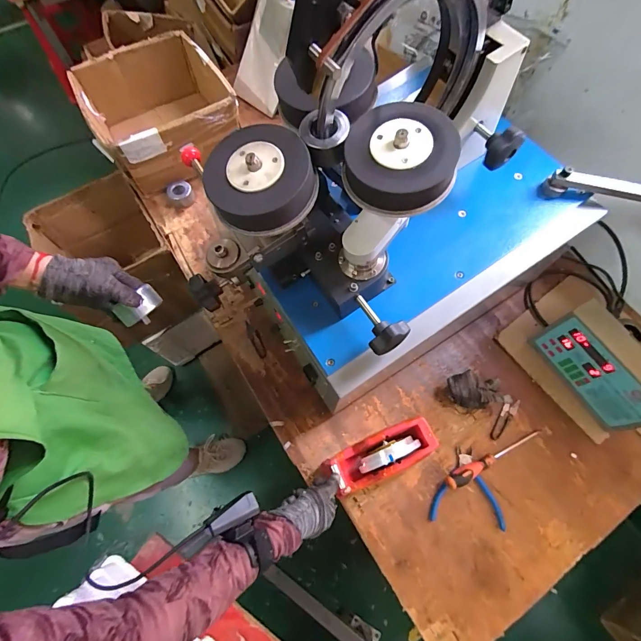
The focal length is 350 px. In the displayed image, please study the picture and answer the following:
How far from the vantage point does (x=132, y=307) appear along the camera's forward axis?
494 mm

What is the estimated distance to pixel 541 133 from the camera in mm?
765

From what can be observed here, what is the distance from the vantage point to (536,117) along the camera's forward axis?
76.6cm

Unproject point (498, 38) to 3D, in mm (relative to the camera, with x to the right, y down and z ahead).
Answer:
(243, -384, 473)

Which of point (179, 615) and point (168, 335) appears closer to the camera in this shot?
point (179, 615)

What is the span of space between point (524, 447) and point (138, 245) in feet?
3.831

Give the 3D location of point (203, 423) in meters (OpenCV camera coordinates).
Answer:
(-0.437, 0.383, 1.294)

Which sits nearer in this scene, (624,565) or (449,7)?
(449,7)

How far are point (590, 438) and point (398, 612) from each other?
2.747ft

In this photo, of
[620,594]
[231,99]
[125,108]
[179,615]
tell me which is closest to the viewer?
[179,615]

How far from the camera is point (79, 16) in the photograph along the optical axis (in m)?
1.593

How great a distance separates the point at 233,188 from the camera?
0.416 metres

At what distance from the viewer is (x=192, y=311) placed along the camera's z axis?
3.581 ft

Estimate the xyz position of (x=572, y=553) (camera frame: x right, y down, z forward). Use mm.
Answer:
(442, 408, 609)

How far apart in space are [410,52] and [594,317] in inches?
27.75

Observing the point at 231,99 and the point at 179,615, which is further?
the point at 231,99

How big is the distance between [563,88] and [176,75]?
0.972 m

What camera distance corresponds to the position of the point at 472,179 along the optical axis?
2.044ft

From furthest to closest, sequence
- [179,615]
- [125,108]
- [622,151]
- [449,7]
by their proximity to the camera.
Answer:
1. [125,108]
2. [622,151]
3. [449,7]
4. [179,615]

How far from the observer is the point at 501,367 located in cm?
74.4

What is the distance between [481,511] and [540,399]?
0.260m

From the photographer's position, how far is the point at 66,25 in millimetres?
1600

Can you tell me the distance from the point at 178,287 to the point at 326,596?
106.0 cm
